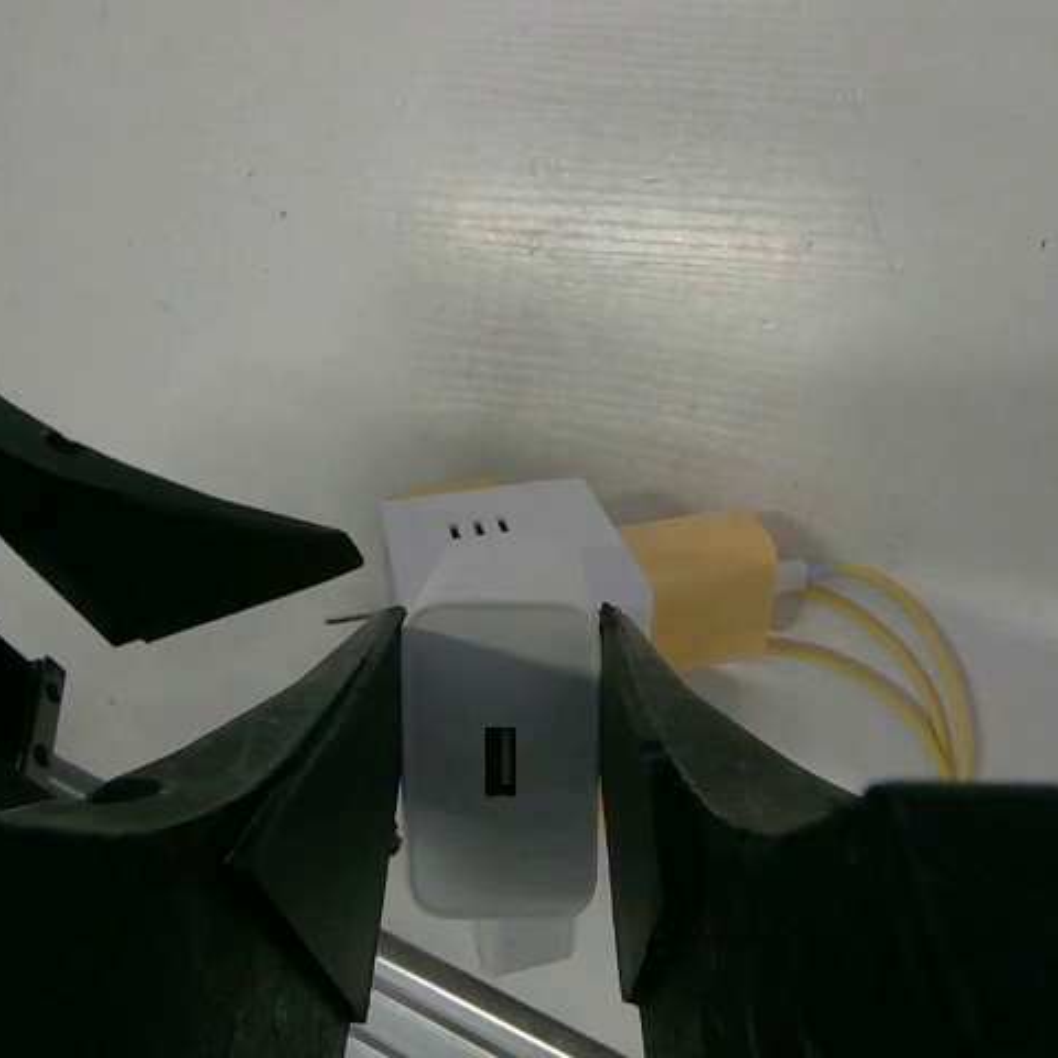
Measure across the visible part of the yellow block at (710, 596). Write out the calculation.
Actual size ~ 4.3 cm
Endpoints: (692, 516), (725, 662)
Size in the image = sqrt((725 - 692)**2 + (662 - 516)**2) = 150 px
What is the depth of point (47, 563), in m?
0.222
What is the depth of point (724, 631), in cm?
23.8
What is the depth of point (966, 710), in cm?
24.4
